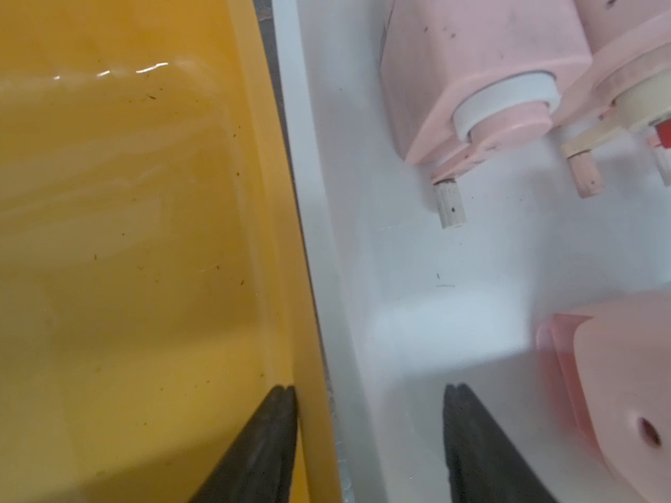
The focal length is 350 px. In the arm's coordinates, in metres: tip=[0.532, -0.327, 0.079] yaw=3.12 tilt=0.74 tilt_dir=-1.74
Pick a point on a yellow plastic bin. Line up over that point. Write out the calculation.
Yellow plastic bin: at (90, 300)
Where the gripper would land: (368, 398)
Offset right in the picture: about -0.112 m
Offset up in the picture: about 0.025 m
Picture right, in the arm's axes = (cos(yaw), sin(yaw)) = (cos(3.12), sin(3.12)) = (-1.000, 0.022)
Picture up, in the arm's axes = (-sin(yaw), cos(yaw)) = (-0.022, -1.000)
Move = offset right * picture right + offset up * picture up = -0.112 * (-1.000, 0.022) + 0.025 * (-0.022, -1.000) = (0.111, -0.027) m
New position = tip + move = (0.532, -0.327) + (0.111, -0.027) = (0.643, -0.354) m
Distance to move = sqrt(0.111^2 + (-0.027)^2) = 0.114 m
Lined up already (within 0.02 m)? 0.114 >= 0.02, so no
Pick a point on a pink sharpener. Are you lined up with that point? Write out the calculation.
Pink sharpener: at (485, 48)
Where the gripper would land: (368, 398)
Offset right in the picture: about 0.034 m
Offset up in the picture: about 0.094 m
Picture right, in the arm's axes = (cos(yaw), sin(yaw)) = (cos(3.12), sin(3.12)) = (-1.000, 0.022)
Picture up, in the arm's axes = (-sin(yaw), cos(yaw)) = (-0.022, -1.000)
Move = offset right * picture right + offset up * picture up = 0.034 * (-1.000, 0.022) + 0.094 * (-0.022, -1.000) = (-0.036, -0.093) m
New position = tip + move = (0.532, -0.327) + (-0.036, -0.093) = (0.496, -0.420) m
Distance to move = sqrt((-0.036)^2 + (-0.093)^2) = 0.100 m
Lined up (within 0.02 m)? 0.100 >= 0.02, so no
